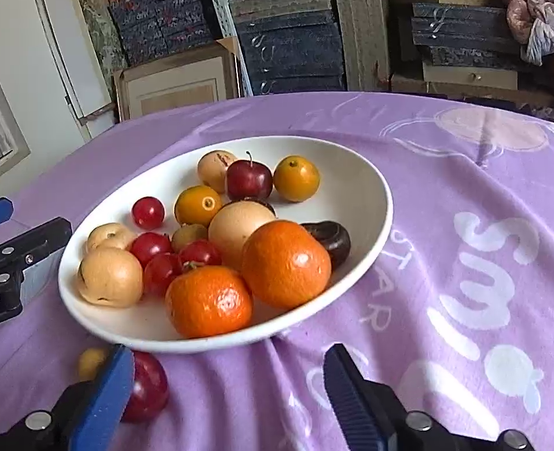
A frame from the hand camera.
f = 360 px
### Please estimate how far the purple tablecloth located at 492,285 lies from pixel 4,203.
0.349 m

### Does pixel 61,86 fall at a range of less than 0.9 m from the camera? Reply YES or NO.
NO

### How far off is pixel 127,124 from whoever took this picture?
0.718 m

### distance from camera to the red plum located at 148,389?
0.153 m

### Of the white plate located at 371,181 and pixel 103,58, is the latter farther from the camera? Reply YES or NO.
YES

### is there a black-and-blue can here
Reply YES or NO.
NO

